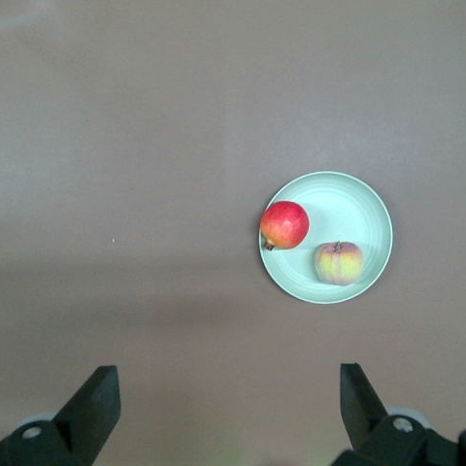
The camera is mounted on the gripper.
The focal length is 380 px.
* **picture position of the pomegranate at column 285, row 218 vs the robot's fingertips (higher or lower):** higher
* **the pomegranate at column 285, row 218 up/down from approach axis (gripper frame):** up by 1.4 inches
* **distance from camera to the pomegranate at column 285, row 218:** 23.1 inches
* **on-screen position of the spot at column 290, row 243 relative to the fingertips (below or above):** above
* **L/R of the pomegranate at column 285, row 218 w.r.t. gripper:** right
